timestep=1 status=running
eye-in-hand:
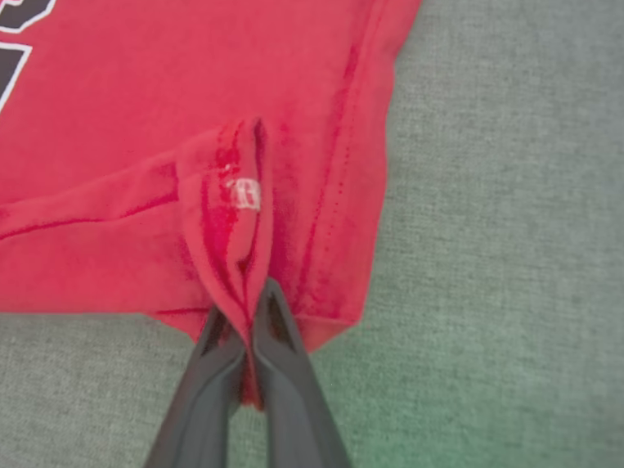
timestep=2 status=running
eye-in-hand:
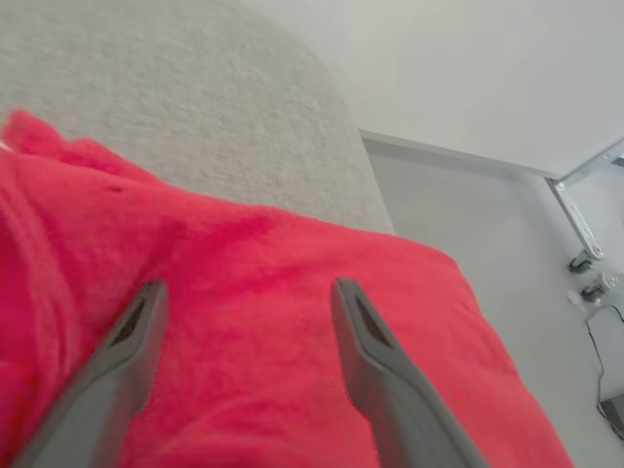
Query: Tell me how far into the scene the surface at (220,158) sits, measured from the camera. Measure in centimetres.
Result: 20.2 centimeters
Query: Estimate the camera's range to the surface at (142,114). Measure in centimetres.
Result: 19.2 centimeters
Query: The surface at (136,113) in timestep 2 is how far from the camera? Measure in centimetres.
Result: 19.1 centimeters
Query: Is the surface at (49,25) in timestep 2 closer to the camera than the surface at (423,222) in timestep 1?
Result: Nope
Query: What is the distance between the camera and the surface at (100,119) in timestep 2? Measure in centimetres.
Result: 17.6 centimeters
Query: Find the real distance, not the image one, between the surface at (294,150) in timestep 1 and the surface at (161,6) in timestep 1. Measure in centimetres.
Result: 8.1 centimeters
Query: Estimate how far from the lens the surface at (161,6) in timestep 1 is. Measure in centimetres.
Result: 14.3 centimeters
